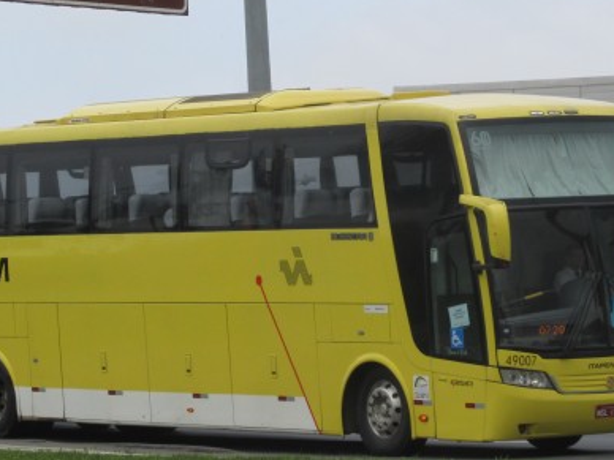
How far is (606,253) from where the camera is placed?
1956 centimetres

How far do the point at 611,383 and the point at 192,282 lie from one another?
16.4 ft

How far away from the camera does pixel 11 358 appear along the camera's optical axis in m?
24.6

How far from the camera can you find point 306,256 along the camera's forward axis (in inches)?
826

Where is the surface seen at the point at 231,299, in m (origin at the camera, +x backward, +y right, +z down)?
(-21.89, -0.78, 0.72)

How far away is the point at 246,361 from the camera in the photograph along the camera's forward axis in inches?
860

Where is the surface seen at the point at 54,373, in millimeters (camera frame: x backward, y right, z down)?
(-24080, -2892, 1650)

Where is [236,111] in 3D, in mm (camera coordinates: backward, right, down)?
(-22140, -743, -1252)

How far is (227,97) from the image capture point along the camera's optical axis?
22.6 m

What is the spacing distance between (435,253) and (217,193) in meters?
3.09

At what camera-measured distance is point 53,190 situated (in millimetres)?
23953

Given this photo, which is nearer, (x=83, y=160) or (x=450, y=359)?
(x=450, y=359)

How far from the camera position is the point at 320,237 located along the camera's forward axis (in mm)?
20856

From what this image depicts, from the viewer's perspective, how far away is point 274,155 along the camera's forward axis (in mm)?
21329

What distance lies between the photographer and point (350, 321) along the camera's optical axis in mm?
20660

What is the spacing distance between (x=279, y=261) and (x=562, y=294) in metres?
3.26

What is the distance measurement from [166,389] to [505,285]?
5.05m

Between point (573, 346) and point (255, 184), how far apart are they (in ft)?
13.2

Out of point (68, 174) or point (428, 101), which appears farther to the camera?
point (68, 174)

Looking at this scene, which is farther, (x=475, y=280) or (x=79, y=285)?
(x=79, y=285)

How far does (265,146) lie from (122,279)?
2.70m
